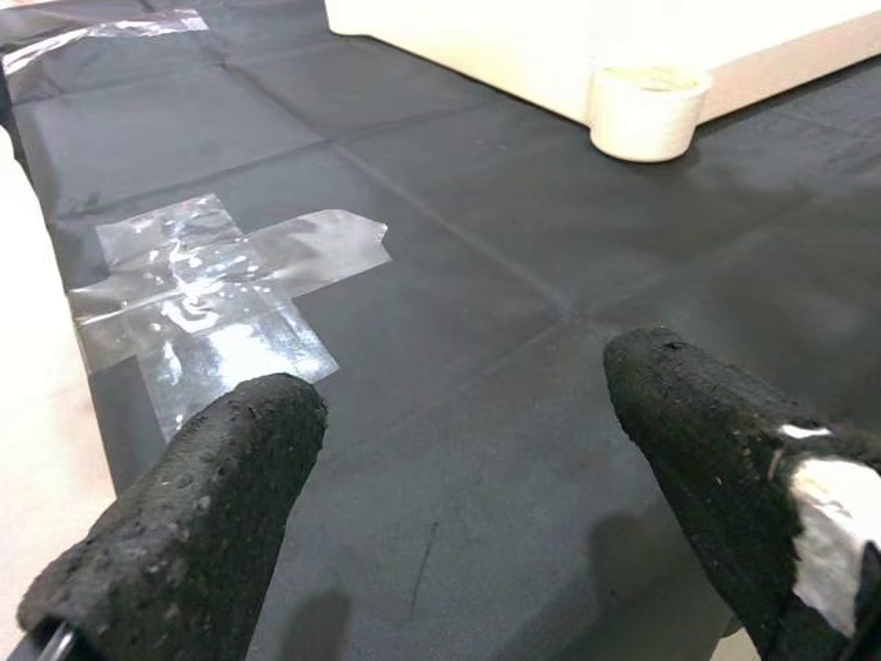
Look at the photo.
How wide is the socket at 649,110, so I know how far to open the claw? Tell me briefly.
0.057 m or so.
